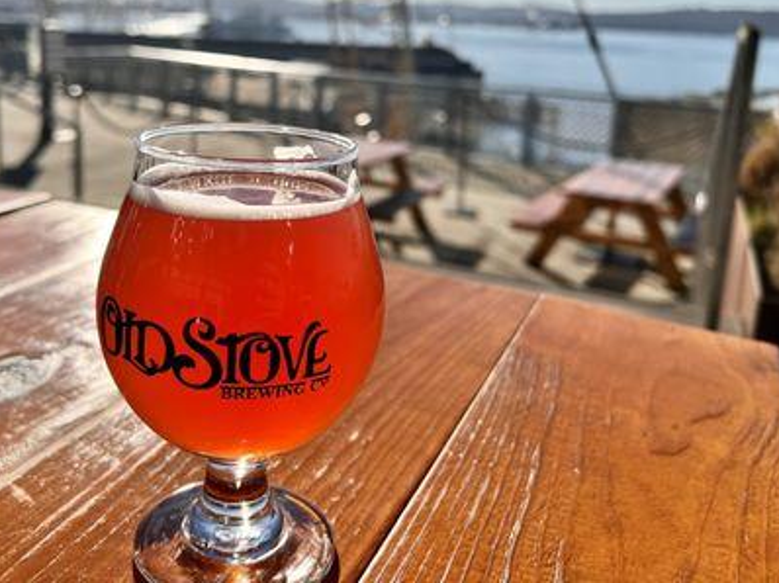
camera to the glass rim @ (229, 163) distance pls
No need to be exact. 34 cm.
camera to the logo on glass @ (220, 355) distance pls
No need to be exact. 33 cm.
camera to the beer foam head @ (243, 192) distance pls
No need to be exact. 34 cm.
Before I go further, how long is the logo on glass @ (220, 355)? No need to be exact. 7 cm.
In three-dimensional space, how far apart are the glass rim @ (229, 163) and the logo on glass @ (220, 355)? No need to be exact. 6 cm.
